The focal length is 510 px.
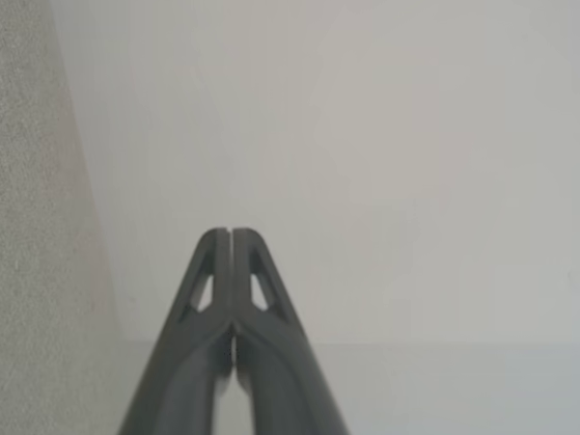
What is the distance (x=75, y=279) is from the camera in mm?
396

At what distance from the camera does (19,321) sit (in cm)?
28.7

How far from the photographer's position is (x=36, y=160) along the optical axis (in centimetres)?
32.3

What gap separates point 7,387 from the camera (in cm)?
26.7

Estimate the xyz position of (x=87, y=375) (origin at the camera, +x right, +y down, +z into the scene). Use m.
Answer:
(-0.170, 0.133, 0.417)

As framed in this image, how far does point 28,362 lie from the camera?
0.973 feet

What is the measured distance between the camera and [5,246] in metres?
0.273

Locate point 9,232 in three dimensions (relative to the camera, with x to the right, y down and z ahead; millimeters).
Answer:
(-162, 9, 278)

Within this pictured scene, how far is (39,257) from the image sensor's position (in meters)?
0.322

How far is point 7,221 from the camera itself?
0.276m

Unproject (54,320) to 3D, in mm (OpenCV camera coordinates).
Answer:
(-166, 73, 346)

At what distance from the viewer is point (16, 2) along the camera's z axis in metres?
0.294
